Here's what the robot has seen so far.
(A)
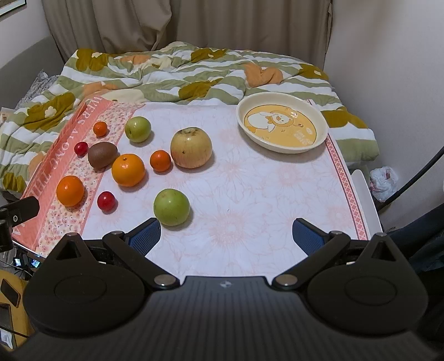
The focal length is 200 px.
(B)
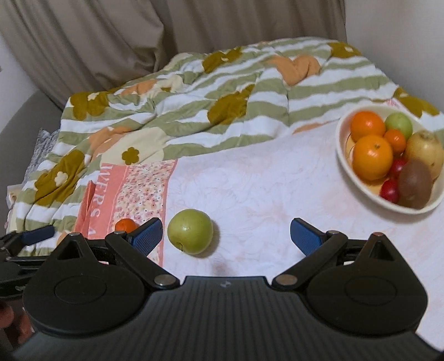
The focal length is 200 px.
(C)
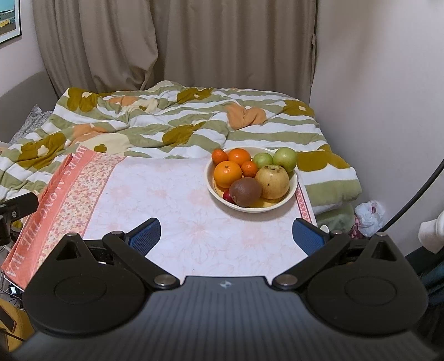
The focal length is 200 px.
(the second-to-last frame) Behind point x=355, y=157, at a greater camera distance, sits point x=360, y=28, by 0.533 metres.
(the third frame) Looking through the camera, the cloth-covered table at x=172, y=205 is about 0.417 metres away.
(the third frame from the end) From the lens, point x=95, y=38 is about 1.110 metres away.
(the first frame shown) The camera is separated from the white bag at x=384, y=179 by 0.677 metres.
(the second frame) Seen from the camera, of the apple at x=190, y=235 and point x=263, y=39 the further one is point x=263, y=39.
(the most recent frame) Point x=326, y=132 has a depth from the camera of 1.179 metres.
